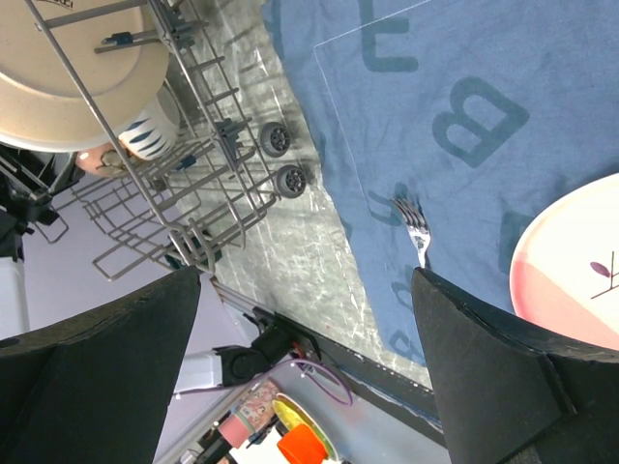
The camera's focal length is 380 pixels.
Compute the lateral displacement of the metal fork from the center of the fingertips. Report lengths in centimeters.
=> 8.9 right
How far does the arm still need to advance before the fingertips are even with the metal fork in centimeters? Number only.
=> 13.3
